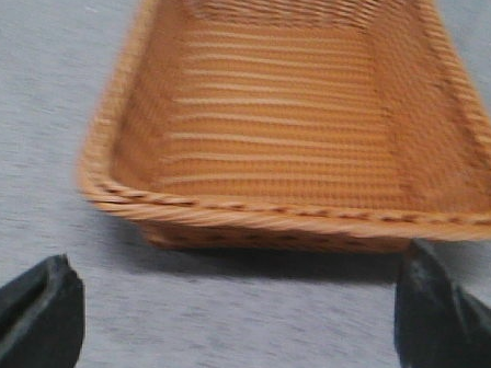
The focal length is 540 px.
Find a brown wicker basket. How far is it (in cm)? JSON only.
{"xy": [292, 105], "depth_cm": 43.4}
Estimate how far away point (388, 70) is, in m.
0.46
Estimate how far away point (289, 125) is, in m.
0.41
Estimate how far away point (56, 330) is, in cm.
9.5
